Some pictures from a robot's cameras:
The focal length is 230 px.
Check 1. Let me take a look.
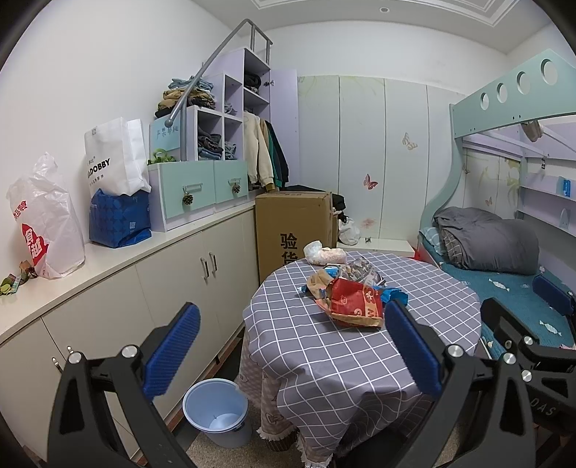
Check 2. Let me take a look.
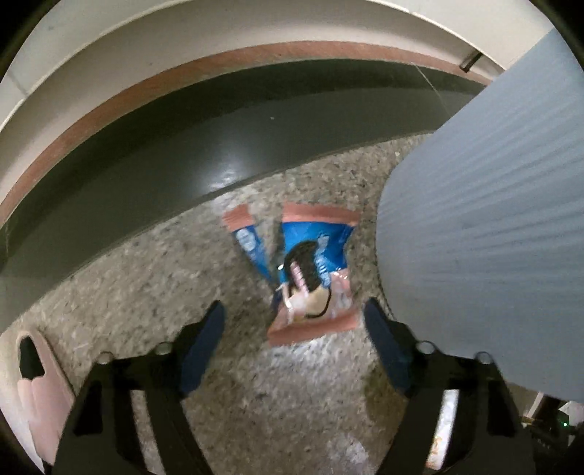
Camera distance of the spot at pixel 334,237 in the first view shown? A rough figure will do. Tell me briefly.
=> Around 1.7 meters.
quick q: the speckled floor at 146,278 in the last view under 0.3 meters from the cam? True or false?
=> True
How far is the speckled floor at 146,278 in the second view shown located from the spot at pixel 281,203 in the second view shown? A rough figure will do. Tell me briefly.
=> Somewhere around 0.1 meters.
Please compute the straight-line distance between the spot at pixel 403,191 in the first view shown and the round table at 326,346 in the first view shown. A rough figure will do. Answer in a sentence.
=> I get 1.8 meters.
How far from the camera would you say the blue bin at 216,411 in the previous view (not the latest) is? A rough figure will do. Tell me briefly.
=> 0.7 meters.
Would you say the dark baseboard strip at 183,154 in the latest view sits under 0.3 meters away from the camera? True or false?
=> True
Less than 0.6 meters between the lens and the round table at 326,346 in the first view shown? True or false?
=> True
